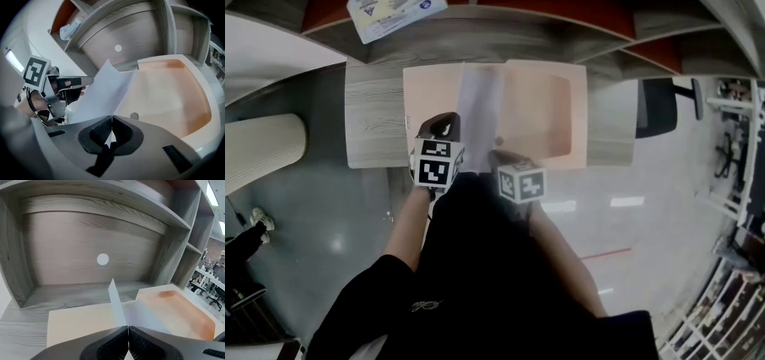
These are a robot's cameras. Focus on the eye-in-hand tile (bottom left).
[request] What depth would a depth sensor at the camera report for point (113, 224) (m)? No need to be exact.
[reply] Depth: 0.31 m.
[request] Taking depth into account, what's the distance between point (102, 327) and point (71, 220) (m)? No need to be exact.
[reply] Looks like 0.34 m.
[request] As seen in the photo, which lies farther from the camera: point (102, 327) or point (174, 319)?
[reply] Point (174, 319) is the more distant one.
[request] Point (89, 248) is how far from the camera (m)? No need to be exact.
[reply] Somewhere near 0.33 m.
